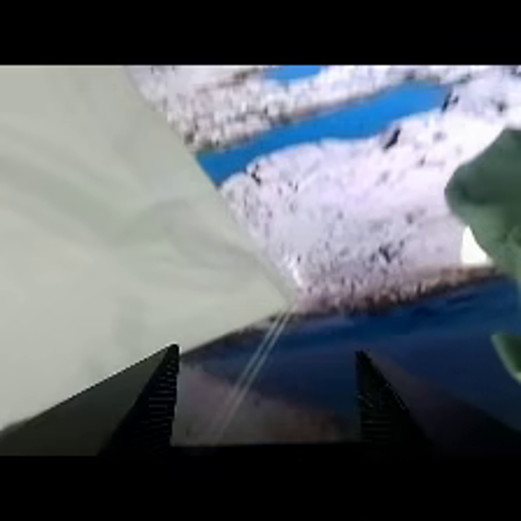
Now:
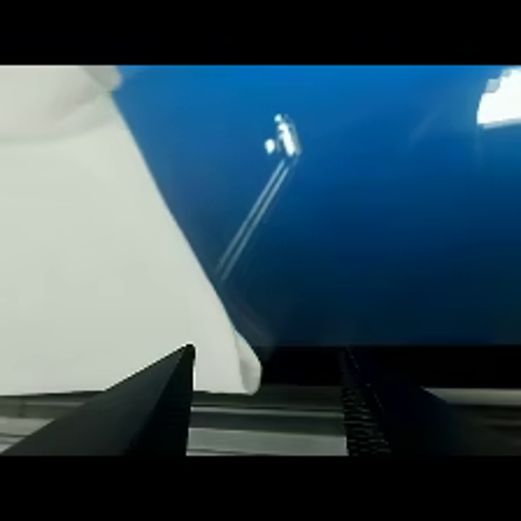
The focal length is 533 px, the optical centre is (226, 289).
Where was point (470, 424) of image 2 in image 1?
on the gripper
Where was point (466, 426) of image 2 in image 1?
on the gripper
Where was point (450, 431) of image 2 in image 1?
on the gripper
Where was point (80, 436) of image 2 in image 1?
on the gripper
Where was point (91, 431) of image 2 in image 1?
on the gripper
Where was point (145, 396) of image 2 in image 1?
on the gripper
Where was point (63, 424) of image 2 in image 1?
on the gripper
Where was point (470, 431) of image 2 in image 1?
on the gripper
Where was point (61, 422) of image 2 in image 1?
on the gripper
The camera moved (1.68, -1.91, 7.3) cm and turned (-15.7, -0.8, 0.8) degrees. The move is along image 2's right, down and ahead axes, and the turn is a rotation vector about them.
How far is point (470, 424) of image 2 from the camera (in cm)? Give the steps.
In image 1: it moves with the camera, so can't triangulate
Depth ~ 11.8 cm
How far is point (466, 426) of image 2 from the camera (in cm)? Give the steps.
In image 1: it moves with the camera, so can't triangulate
Depth ~ 11.7 cm
